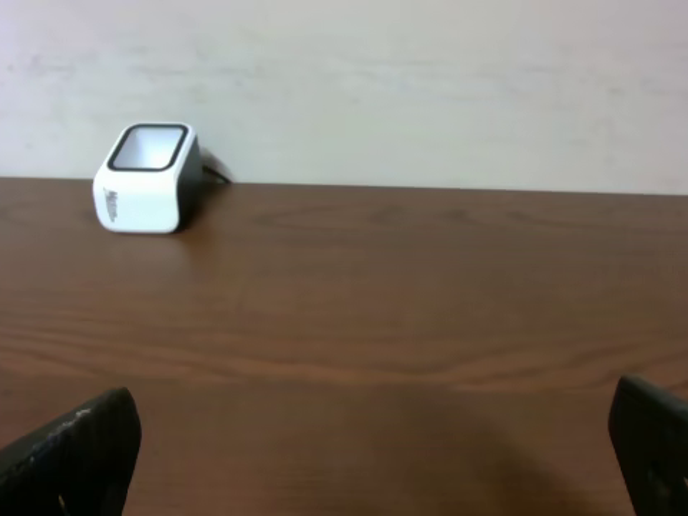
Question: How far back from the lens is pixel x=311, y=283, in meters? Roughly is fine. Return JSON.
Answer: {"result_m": 0.42}

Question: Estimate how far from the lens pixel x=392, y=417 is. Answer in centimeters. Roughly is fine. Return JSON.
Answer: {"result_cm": 30}

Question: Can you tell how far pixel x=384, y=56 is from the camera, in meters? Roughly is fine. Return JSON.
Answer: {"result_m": 0.53}

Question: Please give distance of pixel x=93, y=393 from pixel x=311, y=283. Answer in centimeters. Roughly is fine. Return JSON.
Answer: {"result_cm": 19}

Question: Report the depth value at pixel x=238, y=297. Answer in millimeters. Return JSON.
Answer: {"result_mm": 408}

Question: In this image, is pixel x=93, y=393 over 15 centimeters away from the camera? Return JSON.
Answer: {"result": true}

